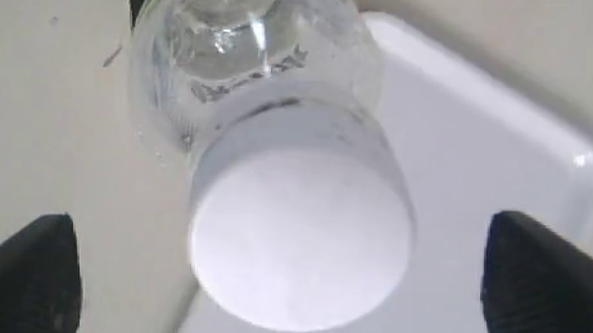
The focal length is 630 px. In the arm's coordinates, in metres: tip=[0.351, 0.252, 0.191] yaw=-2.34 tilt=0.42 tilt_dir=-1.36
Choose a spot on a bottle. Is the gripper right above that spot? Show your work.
Bottle: pixel (257, 58)
Going straight down, the gripper lands at: (284, 262)
Error right in the picture ≈ 0.002 m
Error up in the picture ≈ 0.040 m
Picture right, in the arm's axes = (cos(yaw), sin(yaw)) = (cos(-2.34), sin(-2.34)) = (-0.696, -0.718)
Picture up, in the arm's axes = (-sin(yaw), cos(yaw)) = (0.718, -0.696)
Move = error right · picture right + error up · picture up = 0.002 · (-0.696, -0.718) + 0.040 · (0.718, -0.696) = (0.027, -0.029) m
New position = tip + move = (0.351, 0.252) + (0.027, -0.029) = (0.378, 0.223) m
Length of the move = √(0.027² + (-0.029)²) = 0.040 m
Lined up (within 0.02 m)? 0.040 ≥ 0.02, so no
